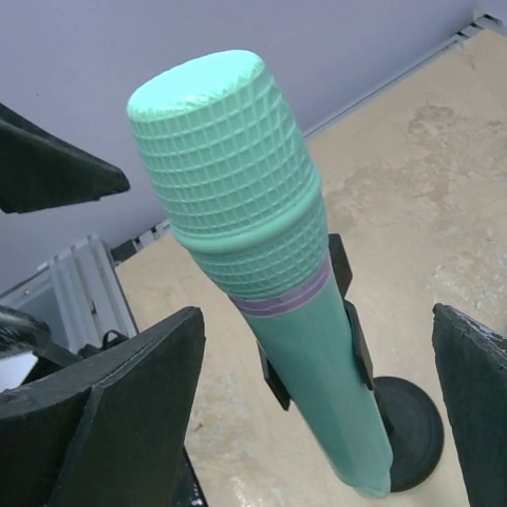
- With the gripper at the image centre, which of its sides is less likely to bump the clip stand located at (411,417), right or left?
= left
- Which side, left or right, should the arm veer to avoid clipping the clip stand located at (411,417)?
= left
